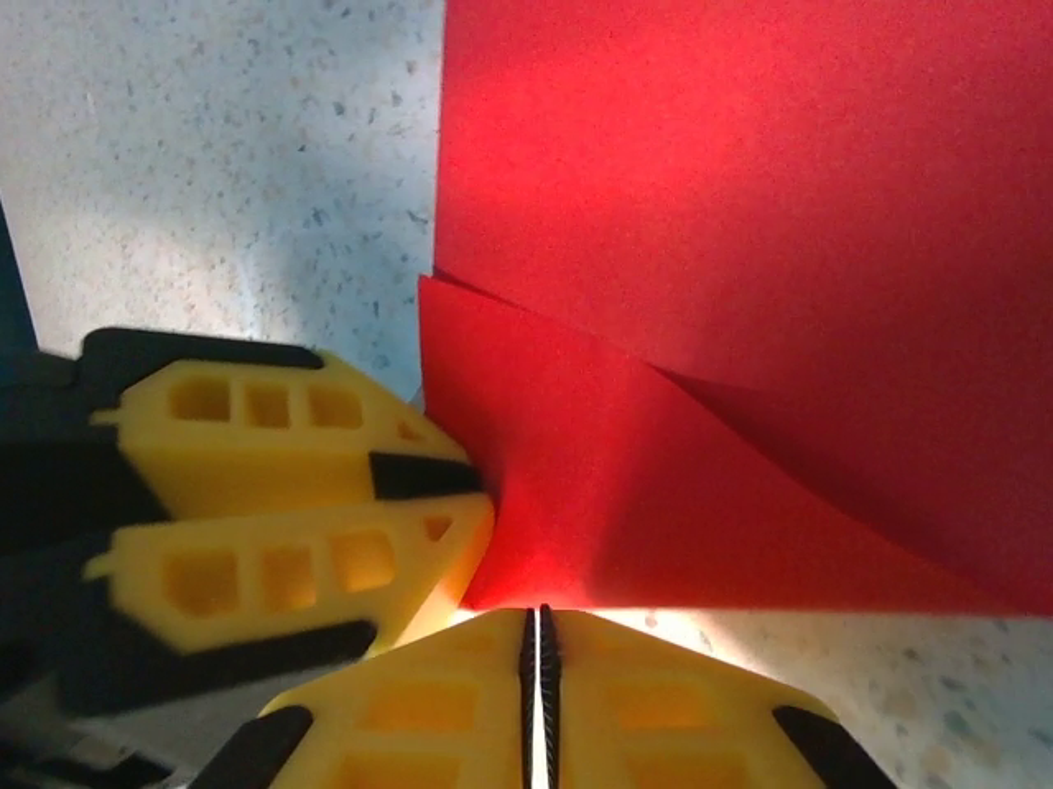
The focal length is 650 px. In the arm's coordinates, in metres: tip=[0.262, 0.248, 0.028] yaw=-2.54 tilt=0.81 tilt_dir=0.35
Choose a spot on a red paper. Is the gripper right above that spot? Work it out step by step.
Red paper: at (634, 502)
Spot straight below the gripper: (612, 593)
Offset right in the picture ≈ 0.004 m
Offset up in the picture ≈ 0.018 m
Picture right, in the arm's axes = (cos(yaw), sin(yaw)) = (cos(-2.54), sin(-2.54)) = (-0.824, -0.566)
Picture up, in the arm's axes = (-sin(yaw), cos(yaw)) = (0.566, -0.824)
Move = offset right · picture right + offset up · picture up = 0.004 · (-0.824, -0.566) + 0.018 · (0.566, -0.824) = (0.007, -0.017) m
New position = tip + move = (0.262, 0.248) + (0.007, -0.017) = (0.269, 0.231) m
Distance to move = √(0.007² + (-0.017)²) = 0.018 m
Lined up (within 0.02 m)? 0.018 < 0.02, so yes
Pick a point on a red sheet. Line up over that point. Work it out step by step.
Red sheet: at (787, 198)
Spot straight below the gripper: (612, 593)
Offset right in the picture ≈ 0.023 m
Offset up in the picture ≈ 0.060 m
Picture right, in the arm's axes = (cos(yaw), sin(yaw)) = (cos(-2.54), sin(-2.54)) = (-0.824, -0.566)
Picture up, in the arm's axes = (-sin(yaw), cos(yaw)) = (0.566, -0.824)
Move = offset right · picture right + offset up · picture up = 0.023 · (-0.824, -0.566) + 0.060 · (0.566, -0.824) = (0.015, -0.062) m
New position = tip + move = (0.262, 0.248) + (0.015, -0.062) = (0.277, 0.186) m
Distance to move = √(0.015² + (-0.062)²) = 0.064 m
Lined up to begin with (within 0.02 m)? 0.064 ≥ 0.02, so no
